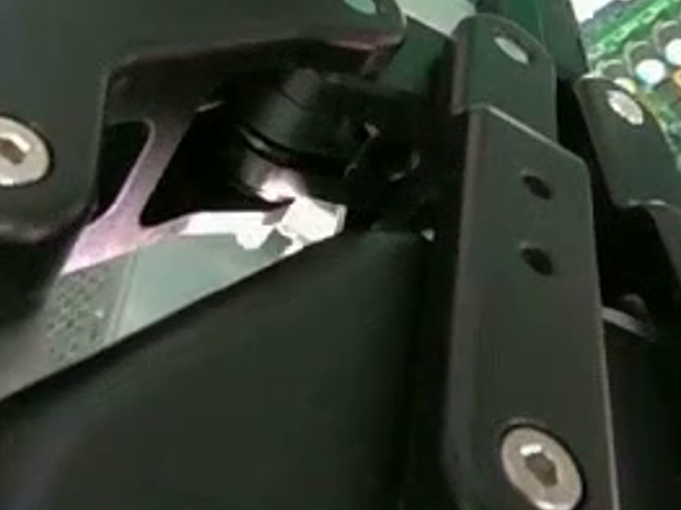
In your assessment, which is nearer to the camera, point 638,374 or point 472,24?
point 638,374

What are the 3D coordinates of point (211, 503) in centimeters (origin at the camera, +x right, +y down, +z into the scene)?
(-0.8, 1.5, 6.5)

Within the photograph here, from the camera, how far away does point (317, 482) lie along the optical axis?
70 millimetres

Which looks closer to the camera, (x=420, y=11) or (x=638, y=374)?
(x=638, y=374)

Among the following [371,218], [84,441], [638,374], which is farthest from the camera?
[371,218]

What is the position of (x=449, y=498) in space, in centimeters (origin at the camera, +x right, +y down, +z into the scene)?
(0.7, 1.5, 6.6)

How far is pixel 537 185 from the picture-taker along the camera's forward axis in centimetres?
10.0

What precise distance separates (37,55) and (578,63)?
0.266ft

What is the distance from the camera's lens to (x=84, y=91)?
0.09 meters

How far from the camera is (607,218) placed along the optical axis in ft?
0.37

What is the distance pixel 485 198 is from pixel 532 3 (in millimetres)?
67

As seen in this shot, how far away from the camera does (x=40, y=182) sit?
0.08 metres

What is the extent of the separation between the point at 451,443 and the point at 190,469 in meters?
0.02

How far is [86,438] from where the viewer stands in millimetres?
65

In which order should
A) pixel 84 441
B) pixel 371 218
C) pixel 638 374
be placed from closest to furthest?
pixel 84 441 < pixel 638 374 < pixel 371 218

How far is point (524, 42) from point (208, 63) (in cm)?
4.8

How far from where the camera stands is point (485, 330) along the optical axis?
79 millimetres

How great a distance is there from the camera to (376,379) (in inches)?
3.13

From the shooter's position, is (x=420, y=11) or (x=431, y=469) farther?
(x=420, y=11)

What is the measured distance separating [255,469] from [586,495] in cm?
2.2

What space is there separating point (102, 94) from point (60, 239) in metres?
0.02

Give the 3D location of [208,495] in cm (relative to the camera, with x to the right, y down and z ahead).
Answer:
(-0.8, 1.5, 6.6)

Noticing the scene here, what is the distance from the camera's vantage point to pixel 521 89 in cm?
12.0
